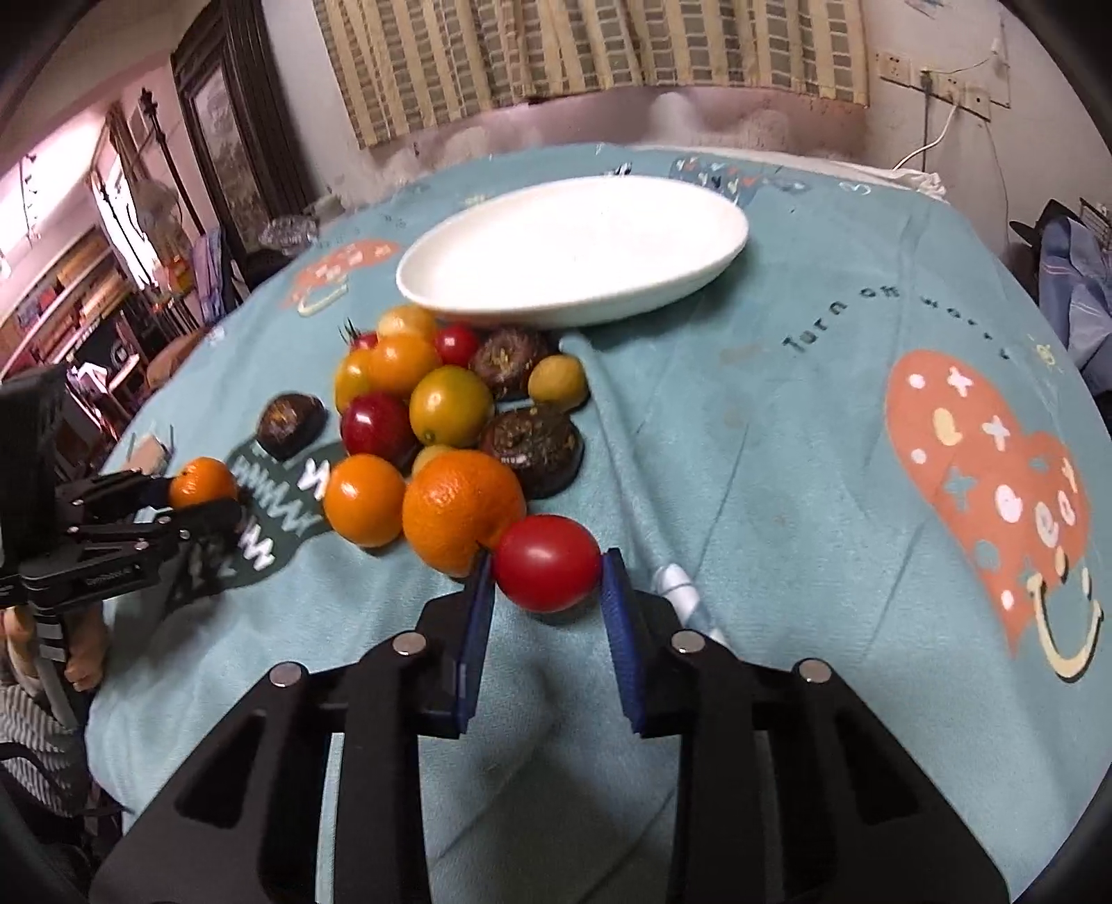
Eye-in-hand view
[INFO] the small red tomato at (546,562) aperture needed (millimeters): 30
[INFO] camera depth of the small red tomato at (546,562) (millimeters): 114
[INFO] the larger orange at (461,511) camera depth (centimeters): 13
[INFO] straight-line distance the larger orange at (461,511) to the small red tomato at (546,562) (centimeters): 3
